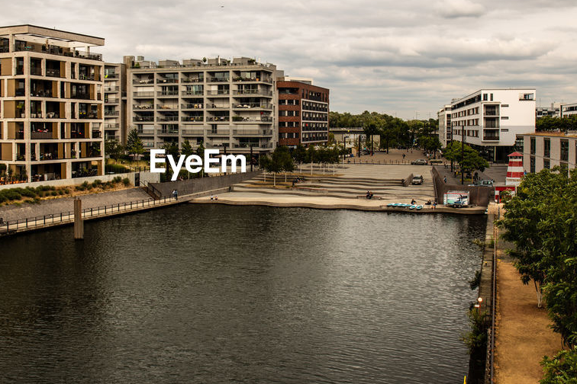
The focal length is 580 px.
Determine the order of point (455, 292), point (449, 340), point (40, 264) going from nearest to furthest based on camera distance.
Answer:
point (449, 340) < point (455, 292) < point (40, 264)

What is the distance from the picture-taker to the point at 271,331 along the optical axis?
33337 mm

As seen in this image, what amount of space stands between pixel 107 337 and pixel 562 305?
23.2m

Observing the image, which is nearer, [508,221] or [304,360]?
[304,360]

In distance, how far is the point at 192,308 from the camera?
37.1 m

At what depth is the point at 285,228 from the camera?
66.8 meters

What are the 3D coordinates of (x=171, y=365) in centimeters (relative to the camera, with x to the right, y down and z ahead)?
(-579, 853, 2884)

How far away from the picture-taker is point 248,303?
38.3m

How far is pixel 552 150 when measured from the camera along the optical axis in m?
70.7

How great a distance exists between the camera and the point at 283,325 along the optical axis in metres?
34.3

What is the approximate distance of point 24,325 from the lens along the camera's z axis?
33.9 metres

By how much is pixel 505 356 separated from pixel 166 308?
66.7ft

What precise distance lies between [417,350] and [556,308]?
10.5m

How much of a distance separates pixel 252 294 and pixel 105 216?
124 feet

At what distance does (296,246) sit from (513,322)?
2722cm

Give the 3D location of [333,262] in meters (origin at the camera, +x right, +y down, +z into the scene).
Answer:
(3.76, 5.97, 49.70)

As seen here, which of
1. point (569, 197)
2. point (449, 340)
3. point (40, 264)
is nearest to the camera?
point (569, 197)

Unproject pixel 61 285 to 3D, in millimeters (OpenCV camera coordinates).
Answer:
(-16705, 6847, 42465)

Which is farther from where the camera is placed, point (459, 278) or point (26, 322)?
point (459, 278)

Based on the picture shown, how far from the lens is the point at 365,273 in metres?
45.9

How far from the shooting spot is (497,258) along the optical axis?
49.1 metres

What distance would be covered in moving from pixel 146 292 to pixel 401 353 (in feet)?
62.1
